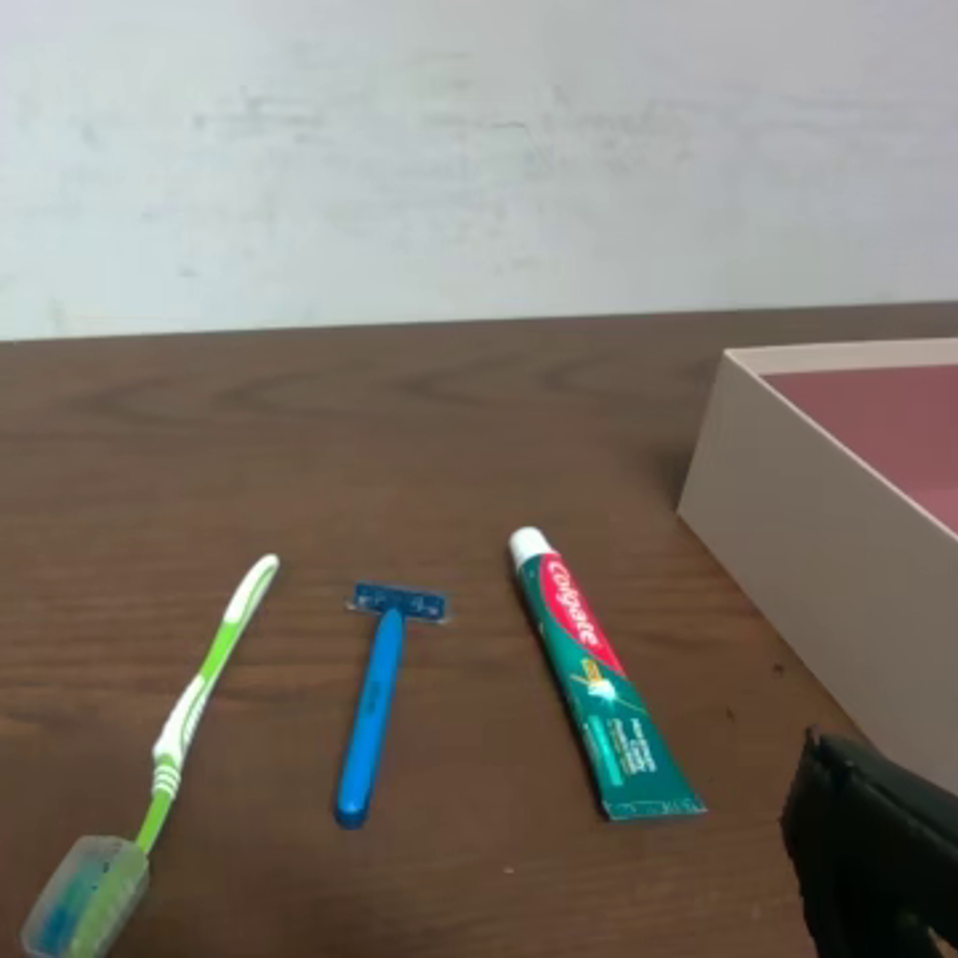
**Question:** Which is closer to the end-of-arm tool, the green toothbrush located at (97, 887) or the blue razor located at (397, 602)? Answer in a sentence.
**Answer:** The green toothbrush is the closer one.

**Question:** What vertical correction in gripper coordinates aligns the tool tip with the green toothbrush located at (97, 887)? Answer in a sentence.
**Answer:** You'd move 14.1 cm down.

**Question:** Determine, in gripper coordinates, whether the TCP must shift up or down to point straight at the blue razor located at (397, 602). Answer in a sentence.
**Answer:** Move down.

